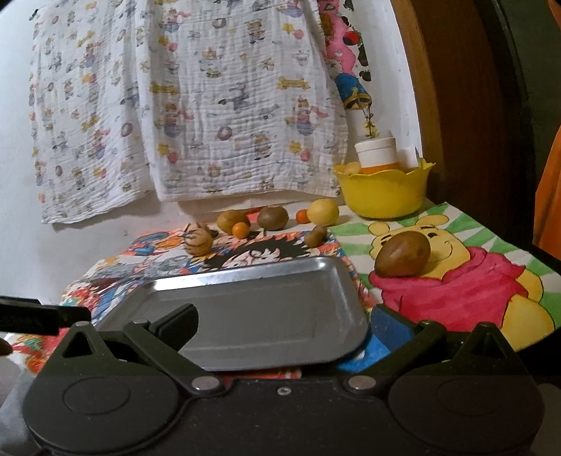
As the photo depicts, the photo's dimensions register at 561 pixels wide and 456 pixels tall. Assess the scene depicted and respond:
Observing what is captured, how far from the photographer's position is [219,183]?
0.613m

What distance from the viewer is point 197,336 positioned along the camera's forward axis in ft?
0.828

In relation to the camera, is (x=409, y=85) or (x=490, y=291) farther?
(x=409, y=85)

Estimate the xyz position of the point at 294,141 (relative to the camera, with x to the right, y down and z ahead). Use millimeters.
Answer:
(30, -196, 581)

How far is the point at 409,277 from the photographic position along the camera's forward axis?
0.945ft

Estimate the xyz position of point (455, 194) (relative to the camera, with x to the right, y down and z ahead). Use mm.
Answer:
(377, -76, 485)

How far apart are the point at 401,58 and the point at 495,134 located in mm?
289

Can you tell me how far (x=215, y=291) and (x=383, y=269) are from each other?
8.55 inches

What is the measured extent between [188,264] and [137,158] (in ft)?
1.131

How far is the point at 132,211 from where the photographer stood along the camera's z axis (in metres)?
0.666

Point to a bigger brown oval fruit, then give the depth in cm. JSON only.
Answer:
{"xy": [403, 258], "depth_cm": 27.8}

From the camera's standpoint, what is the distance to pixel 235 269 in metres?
0.371

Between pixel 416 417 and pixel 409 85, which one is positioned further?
pixel 409 85

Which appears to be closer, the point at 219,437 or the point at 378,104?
the point at 219,437

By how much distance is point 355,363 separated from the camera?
16.7cm

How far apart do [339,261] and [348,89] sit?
17.70 inches

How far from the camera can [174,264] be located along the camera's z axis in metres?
0.461

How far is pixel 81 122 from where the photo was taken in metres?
0.573
